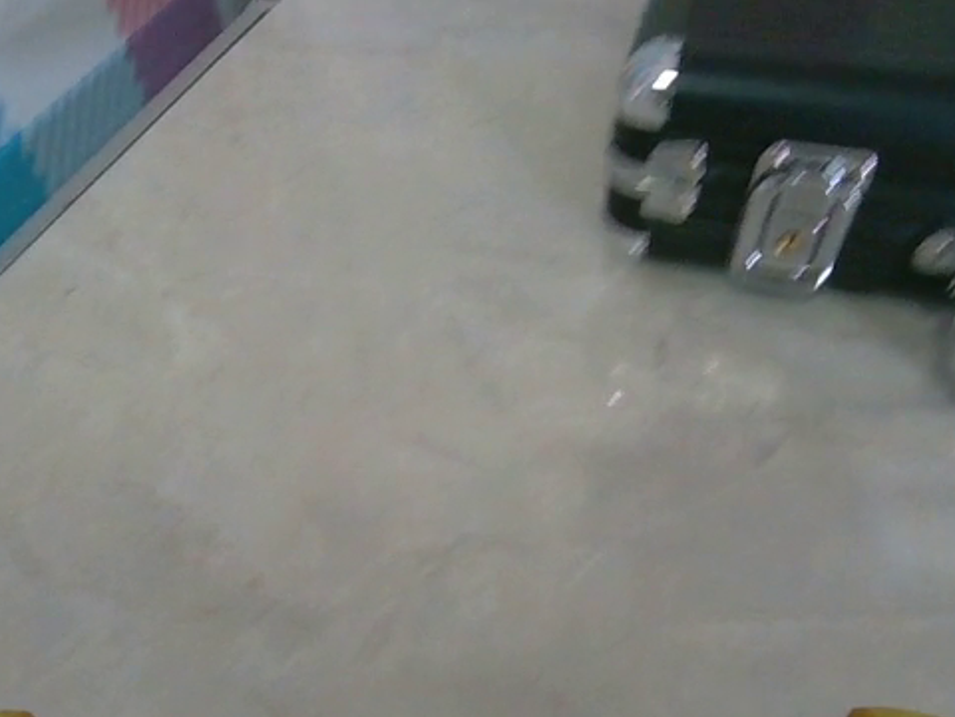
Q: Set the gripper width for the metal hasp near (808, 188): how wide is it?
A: Around 27mm.
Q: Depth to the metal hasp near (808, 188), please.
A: Around 197mm.
